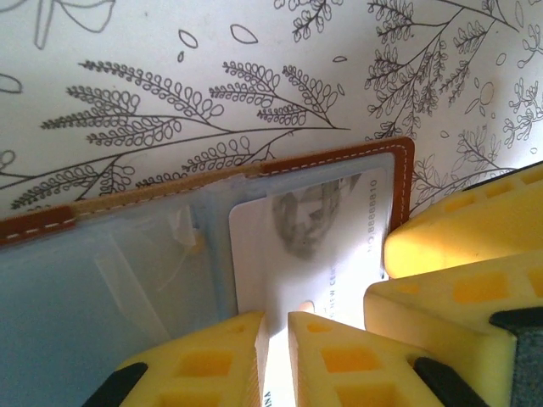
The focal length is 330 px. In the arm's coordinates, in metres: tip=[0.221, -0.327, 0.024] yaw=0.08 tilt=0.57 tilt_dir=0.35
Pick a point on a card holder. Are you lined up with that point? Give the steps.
Card holder: at (108, 277)
Spot straight below the gripper: (273, 317)
Gap right in the image ~ -0.040 m
Gap up in the image ~ 0.025 m
Image right, in the arm's axes = (cos(yaw), sin(yaw)) = (cos(0.08), sin(0.08)) = (0.997, 0.080)
Image up, in the arm's axes = (-sin(yaw), cos(yaw)) = (-0.080, 0.997)
Move = gap right * image right + gap up * image up = -0.040 * (0.997, 0.080) + 0.025 * (-0.080, 0.997) = (-0.042, 0.022) m
Goal = tip + move = (0.221, -0.327) + (-0.042, 0.022) = (0.179, -0.305) m
Length of the move = sqrt((-0.042)**2 + 0.022**2) = 0.047 m
Lined up (within 0.02 m)? 0.047 >= 0.02, so no
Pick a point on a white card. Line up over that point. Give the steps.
White card: at (308, 243)
Spot straight below the gripper: (273, 317)
Gap right in the image ~ 0.012 m
Gap up in the image ~ 0.021 m
Image right, in the arm's axes = (cos(yaw), sin(yaw)) = (cos(0.08), sin(0.08)) = (0.997, 0.080)
Image up, in the arm's axes = (-sin(yaw), cos(yaw)) = (-0.080, 0.997)
Move = gap right * image right + gap up * image up = 0.012 * (0.997, 0.080) + 0.021 * (-0.080, 0.997) = (0.010, 0.022) m
Goal = tip + move = (0.221, -0.327) + (0.010, 0.022) = (0.231, -0.305) m
Length of the move = sqrt(0.010**2 + 0.022**2) = 0.024 m
Lined up already (within 0.02 m)? 0.024 >= 0.02, so no
